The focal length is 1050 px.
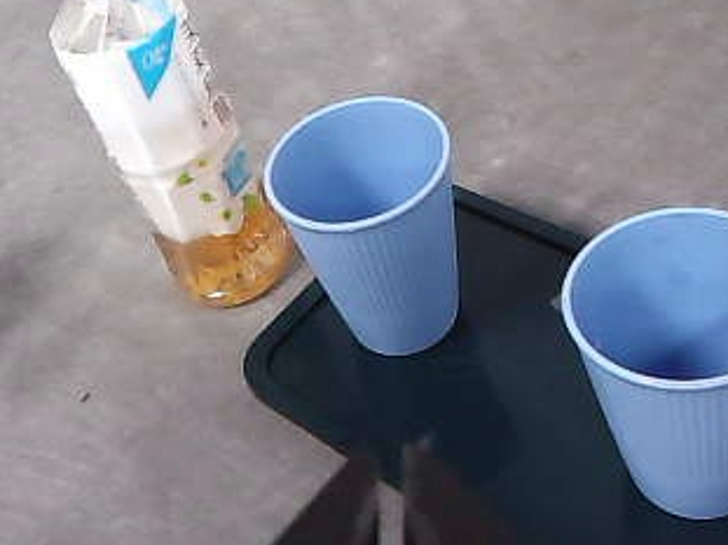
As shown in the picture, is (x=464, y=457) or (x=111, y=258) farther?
(x=111, y=258)

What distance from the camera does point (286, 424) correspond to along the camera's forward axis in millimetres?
508

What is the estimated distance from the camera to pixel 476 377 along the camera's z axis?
1.619ft

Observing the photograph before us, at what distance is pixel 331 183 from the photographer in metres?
0.494

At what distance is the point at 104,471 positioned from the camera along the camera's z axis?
0.516 meters

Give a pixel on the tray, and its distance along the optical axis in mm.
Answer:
(530, 422), 471 mm

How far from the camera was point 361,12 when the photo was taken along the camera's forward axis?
2.359 feet

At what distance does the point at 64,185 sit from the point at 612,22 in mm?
360

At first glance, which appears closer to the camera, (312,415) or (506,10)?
(312,415)

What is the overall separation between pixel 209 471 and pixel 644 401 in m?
0.226

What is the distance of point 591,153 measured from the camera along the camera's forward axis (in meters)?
0.578

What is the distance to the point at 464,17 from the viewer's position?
2.261 ft

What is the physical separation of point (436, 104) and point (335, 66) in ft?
0.284

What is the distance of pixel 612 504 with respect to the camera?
436 mm

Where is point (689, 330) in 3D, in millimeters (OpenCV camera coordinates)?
(132, 24, 429)

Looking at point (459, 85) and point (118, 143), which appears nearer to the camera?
point (118, 143)

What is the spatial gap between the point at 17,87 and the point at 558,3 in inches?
15.24

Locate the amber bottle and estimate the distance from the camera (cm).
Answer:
[165,120], 48.2 cm

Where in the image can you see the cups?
(368,223)

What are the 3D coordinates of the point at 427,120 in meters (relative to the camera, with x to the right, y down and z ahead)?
(0.028, -0.068, 0.465)
